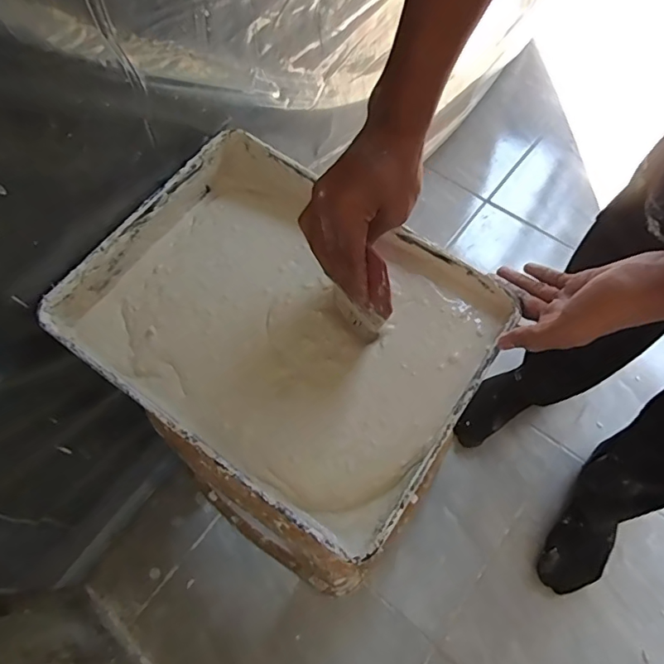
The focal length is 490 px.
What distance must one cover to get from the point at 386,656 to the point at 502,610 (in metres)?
0.20

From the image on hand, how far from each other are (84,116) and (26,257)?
0.12 metres

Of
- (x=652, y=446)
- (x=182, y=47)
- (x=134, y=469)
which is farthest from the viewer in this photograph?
(x=134, y=469)

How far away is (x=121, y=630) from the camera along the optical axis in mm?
783

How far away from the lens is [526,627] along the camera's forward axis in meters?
0.77

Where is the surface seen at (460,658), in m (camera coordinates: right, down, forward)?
(0.196, 0.498, 0.755)

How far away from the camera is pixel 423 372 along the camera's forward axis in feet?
1.44

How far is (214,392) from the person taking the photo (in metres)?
0.44

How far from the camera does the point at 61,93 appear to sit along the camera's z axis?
344mm

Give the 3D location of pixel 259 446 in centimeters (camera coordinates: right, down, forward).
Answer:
(-6.1, 9.6, 41.6)

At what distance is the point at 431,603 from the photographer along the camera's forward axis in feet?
2.58

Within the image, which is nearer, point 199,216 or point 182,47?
point 182,47

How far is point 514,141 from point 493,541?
0.91m

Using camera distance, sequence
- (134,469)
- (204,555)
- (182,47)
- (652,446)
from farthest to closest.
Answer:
(204,555), (134,469), (652,446), (182,47)

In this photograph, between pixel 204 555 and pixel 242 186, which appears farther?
pixel 204 555

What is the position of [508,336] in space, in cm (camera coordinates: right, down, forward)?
(14.1, 0.4, 39.5)

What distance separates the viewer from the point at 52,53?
0.32m

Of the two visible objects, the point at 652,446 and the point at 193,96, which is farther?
the point at 652,446

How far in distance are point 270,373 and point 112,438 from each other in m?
0.32

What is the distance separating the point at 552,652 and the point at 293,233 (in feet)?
2.42

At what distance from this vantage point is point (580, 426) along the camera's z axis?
0.91m

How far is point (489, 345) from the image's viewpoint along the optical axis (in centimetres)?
44.7

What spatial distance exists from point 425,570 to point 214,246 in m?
0.62
